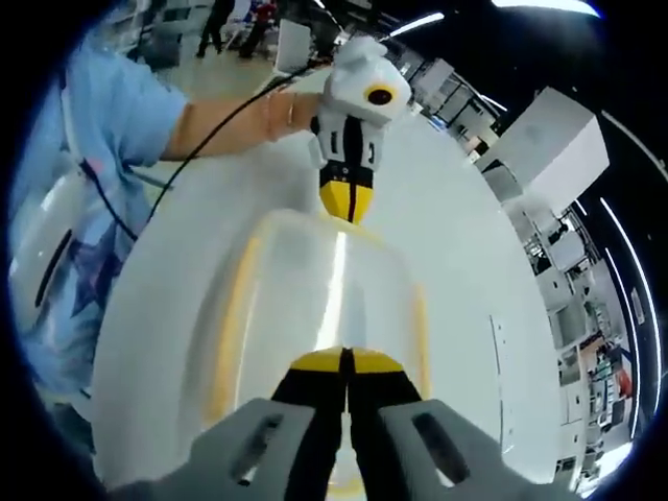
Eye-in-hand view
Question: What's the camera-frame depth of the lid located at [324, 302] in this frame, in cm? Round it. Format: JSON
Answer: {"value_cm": 22}

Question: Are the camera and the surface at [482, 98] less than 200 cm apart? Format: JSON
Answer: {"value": false}

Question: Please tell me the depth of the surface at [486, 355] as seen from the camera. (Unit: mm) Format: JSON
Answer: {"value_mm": 299}

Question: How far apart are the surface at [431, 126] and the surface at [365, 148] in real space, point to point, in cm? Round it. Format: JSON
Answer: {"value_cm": 139}

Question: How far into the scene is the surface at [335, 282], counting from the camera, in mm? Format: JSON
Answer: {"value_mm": 245}

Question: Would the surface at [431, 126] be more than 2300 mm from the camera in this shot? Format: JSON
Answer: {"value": false}

